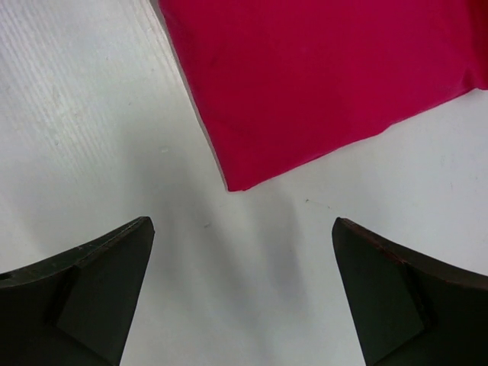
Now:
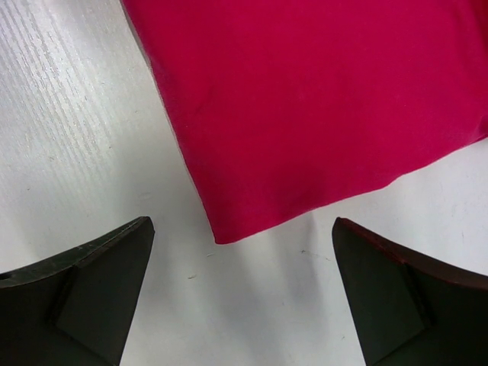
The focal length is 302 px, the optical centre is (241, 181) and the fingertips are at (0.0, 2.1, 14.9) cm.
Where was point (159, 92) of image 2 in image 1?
[173, 47]
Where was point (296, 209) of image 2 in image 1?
[299, 158]
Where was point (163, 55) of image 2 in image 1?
[181, 11]
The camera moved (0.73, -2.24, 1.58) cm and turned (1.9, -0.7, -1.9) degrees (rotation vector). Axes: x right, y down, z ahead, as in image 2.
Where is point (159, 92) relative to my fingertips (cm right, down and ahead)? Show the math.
In image 1: (173, 47)
Lens distortion: small
With the camera's turn undone = (173, 47) rotated by (-1.9, 0.7, 1.9) degrees = (182, 57)
Parallax in y = 57 - 92 = -35 px
Pixels from centre = 57 - 181 = -124 px
Depth = (focal length × move down - pixels from centre × move ahead) / parallax = (302 × (-2.24) - (-124) × 1.58) / (-35) = (-676.48 - (-195.92)) / (-35) = -480.56 / (-35) = 13.7 cm
Right of the camera = (x - centre x) × depth / focal length = (159 - 241) × 13.7 / 302 = -3.7 cm
Down from the camera = (y - centre y) × depth / focal length = (92 - 181) × 13.7 / 302 = -4.0 cm
From the fingertips = (right, down, depth) - fingertips = (-3.7, -4.0, 13.7) - (0.0, 2.1, 14.9) = (-3.7, -6.1, -1.2) cm
Between the fingers? no
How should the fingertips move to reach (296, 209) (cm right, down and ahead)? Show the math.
In image 1: (299, 158)
Lens distortion: small
With the camera's turn undone = (299, 158) rotated by (-1.9, 0.7, 1.9) degrees = (303, 170)
Parallax in y = 170 - 209 = -39 px
Pixels from centre = 170 - 181 = -11 px
Depth = (focal length × move down - pixels from centre × move ahead) / parallax = (302 × (-2.24) - (-11) × 1.58) / (-39) = (-676.48 - (-17.38)) / (-39) = -659.1 / (-39) = 16.9 cm
Right of the camera = (x - centre x) × depth / focal length = (296 - 241) × 16.9 / 302 = 3.1 cm
Down from the camera = (y - centre y) × depth / focal length = (209 - 181) × 16.9 / 302 = 1.6 cm
From the fingertips = (right, down, depth) - fingertips = (3.1, 1.6, 16.9) - (0.0, 2.1, 14.9) = (3.1, -0.5, 2.0) cm
Between the fingers? no
